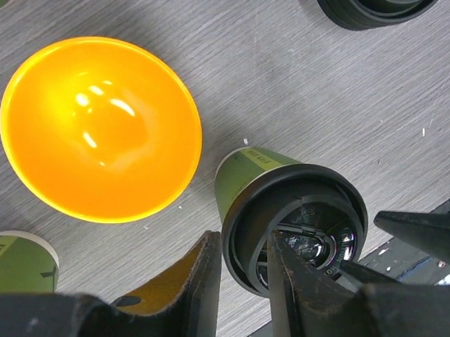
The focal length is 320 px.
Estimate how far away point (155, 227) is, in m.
0.28
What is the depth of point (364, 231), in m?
0.19
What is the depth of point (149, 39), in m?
0.23
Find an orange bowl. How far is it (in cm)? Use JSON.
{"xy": [100, 120], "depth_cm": 22.2}
